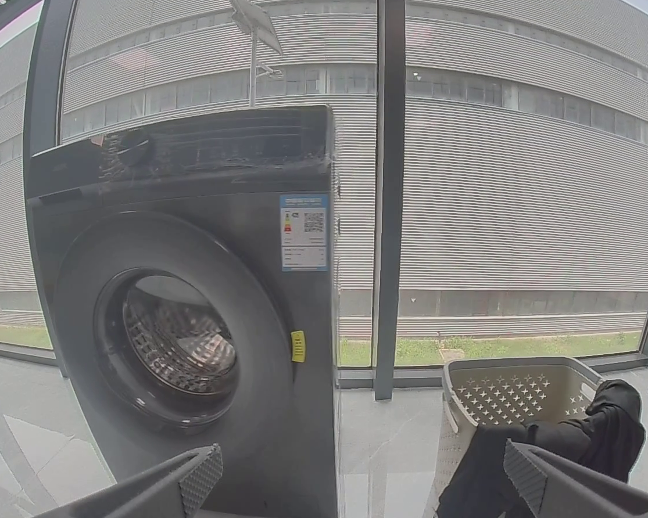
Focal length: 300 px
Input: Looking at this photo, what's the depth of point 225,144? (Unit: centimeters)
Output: Looking through the camera, point 225,144 is about 41 cm away.
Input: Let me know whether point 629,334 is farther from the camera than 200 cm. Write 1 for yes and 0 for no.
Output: 0
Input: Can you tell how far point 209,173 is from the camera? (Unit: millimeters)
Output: The z-distance from the camera to point 209,173 is 417 mm.
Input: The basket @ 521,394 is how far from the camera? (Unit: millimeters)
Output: The camera is separated from the basket @ 521,394 by 619 mm.
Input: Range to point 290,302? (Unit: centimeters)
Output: Along the camera's viewing axis, point 290,302 is 45 cm out.
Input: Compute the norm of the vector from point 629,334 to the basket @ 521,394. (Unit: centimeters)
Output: The real-world distance between point 629,334 and the basket @ 521,394 is approximately 115 cm.
